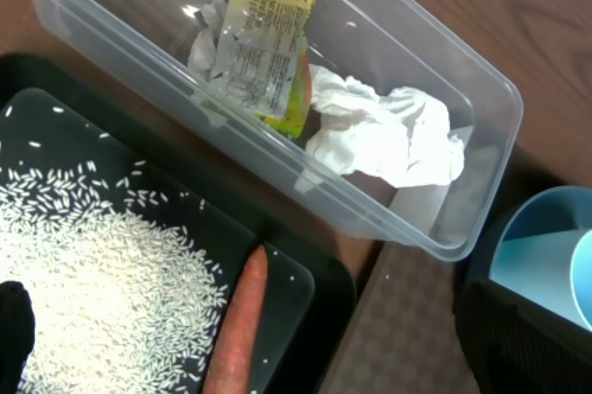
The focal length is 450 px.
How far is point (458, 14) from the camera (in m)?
0.427
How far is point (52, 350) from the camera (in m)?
0.270
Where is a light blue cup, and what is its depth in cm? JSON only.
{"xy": [567, 283], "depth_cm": 29.2}
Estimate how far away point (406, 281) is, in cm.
35.2
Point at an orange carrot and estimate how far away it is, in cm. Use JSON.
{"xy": [236, 336], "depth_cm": 28.6}
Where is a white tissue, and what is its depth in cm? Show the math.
Location: (382, 137)
Edge pixels: (321, 118), (462, 151)
Apparent size = √((462 − 321)² + (151 − 118)²) = 145 px
Actual size ≈ 9.8 cm
Depth = focal length × actual size / apparent size = 450 × 9.8 / 145 = 30.4 cm
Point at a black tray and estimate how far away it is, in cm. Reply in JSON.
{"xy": [311, 294], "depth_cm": 32.6}
